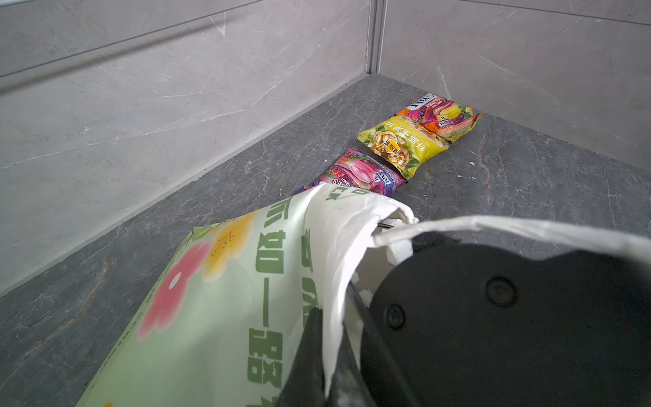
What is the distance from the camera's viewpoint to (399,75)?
71.5 centimetres

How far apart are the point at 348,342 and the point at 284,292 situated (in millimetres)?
65

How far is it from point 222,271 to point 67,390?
0.304 m

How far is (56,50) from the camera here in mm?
286

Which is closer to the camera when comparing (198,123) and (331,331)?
(331,331)

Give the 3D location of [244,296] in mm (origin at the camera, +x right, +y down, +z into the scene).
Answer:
(-48, 58, 137)

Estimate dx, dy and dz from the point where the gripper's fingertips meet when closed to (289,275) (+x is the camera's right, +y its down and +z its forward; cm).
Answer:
(-2.0, -0.6, 3.7)

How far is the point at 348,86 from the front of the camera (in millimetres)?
665

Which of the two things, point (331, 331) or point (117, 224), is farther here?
point (117, 224)

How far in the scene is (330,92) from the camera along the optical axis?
663 millimetres

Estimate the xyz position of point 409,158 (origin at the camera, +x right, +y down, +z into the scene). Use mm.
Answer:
(151, -58, 413)

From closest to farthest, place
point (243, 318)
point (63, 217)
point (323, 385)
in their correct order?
point (323, 385) < point (243, 318) < point (63, 217)

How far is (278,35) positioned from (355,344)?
55.3 cm

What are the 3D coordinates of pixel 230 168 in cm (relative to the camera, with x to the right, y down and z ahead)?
(-19.8, -4.8, 47.4)

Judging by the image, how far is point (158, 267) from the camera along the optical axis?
34.9 centimetres

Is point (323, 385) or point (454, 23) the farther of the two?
point (454, 23)

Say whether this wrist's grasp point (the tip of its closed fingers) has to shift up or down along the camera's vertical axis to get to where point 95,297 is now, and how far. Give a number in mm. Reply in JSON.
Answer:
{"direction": "down", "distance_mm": 90}

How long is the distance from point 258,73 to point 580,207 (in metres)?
0.631

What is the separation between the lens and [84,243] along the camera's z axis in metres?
0.382

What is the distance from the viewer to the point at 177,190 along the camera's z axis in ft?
1.484

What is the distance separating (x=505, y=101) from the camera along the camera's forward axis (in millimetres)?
558

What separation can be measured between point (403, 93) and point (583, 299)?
653 millimetres

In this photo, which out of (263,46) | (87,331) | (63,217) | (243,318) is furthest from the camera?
(263,46)

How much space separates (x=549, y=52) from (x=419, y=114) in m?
0.276

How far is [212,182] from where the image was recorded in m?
0.453

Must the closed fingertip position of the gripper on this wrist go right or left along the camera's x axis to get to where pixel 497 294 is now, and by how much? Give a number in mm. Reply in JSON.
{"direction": "right", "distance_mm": 46}

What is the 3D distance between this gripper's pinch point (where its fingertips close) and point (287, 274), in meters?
0.044
